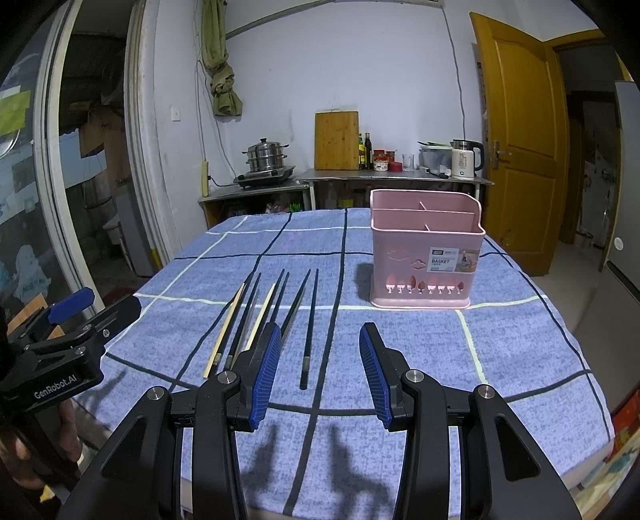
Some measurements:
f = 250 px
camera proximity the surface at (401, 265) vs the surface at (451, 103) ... the surface at (401, 265)
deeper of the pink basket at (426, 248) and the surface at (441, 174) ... the surface at (441, 174)
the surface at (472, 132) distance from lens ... 1347mm
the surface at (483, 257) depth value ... 397mm
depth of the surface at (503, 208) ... 1246mm
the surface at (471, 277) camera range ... 276mm
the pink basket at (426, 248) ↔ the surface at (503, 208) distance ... 1513mm
